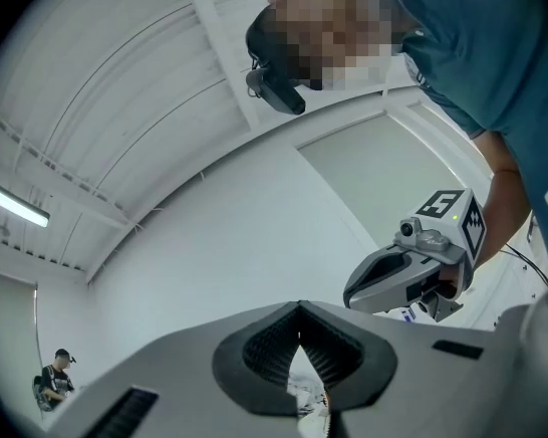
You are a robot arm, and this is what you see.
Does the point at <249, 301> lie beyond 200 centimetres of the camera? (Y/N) N
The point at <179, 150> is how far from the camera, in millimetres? 1276 millimetres
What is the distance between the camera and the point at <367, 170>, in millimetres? 1186 millimetres
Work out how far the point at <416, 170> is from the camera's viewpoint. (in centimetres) 106.4 centimetres
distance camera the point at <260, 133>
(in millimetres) 1335 millimetres
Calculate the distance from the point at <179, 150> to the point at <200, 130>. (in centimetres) 27.5 centimetres
